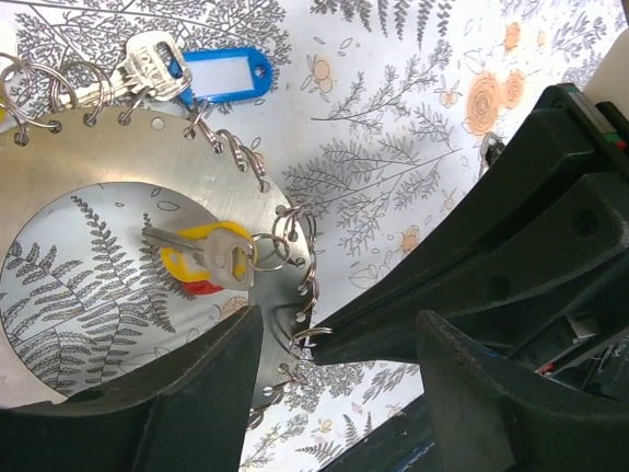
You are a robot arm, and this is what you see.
(1) Which side of the image has the small key located at (142, 70) in it, left or right?
Solution: left
(2) Which of the yellow-tagged key located at (186, 271) or the small key located at (142, 70) survives longer if the picture is cropped upward from its bottom?
Solution: the small key
